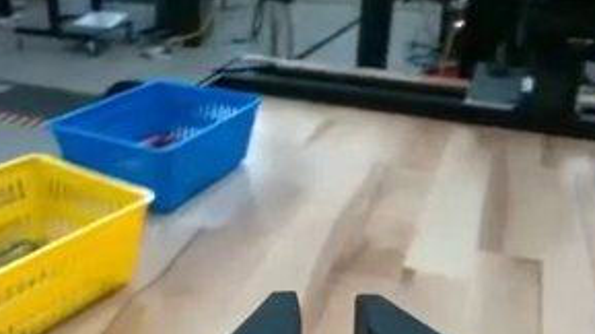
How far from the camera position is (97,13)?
15.764 feet

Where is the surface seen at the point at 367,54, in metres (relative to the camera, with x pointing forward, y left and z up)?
(2.937, -0.297, 0.481)

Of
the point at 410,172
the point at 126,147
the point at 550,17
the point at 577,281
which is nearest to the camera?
the point at 577,281

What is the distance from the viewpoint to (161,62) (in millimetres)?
4219

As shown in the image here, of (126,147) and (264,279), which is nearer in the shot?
(264,279)

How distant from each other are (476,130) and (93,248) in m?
0.46

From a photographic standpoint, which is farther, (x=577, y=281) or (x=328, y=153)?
(x=328, y=153)

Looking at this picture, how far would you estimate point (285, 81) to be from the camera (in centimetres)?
78.2

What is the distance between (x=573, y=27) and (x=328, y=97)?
26.0cm

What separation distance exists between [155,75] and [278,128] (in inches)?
134.50

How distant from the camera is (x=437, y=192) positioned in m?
0.55

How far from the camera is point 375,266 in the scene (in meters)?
0.44

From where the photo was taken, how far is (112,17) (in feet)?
15.46

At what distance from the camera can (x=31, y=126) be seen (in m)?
3.13

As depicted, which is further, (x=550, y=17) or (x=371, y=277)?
(x=550, y=17)

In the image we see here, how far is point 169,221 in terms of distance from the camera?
48.5 centimetres

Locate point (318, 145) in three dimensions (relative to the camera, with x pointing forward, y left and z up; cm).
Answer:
(64.5, -1.9, 2.0)

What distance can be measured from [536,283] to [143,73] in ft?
12.42

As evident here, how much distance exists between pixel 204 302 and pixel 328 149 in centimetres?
27.3

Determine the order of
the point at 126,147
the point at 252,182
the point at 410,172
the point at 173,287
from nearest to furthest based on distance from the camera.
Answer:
1. the point at 173,287
2. the point at 126,147
3. the point at 252,182
4. the point at 410,172

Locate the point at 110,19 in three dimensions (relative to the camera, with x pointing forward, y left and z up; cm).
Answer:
(465.2, 131.0, 101.9)

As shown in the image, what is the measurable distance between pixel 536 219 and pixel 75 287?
0.34 m

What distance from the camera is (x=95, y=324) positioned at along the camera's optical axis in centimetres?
36.6
